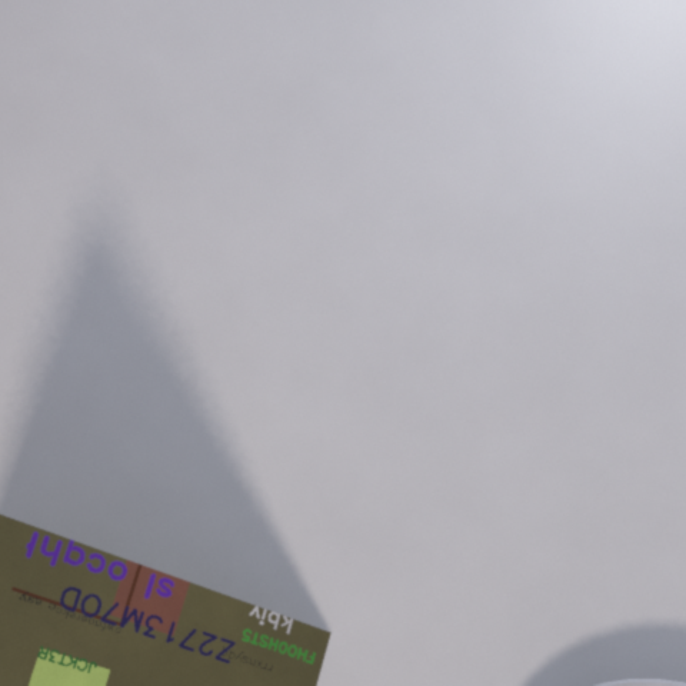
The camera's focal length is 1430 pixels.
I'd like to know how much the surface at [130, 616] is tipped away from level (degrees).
34 deg
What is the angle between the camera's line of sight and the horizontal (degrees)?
74 deg
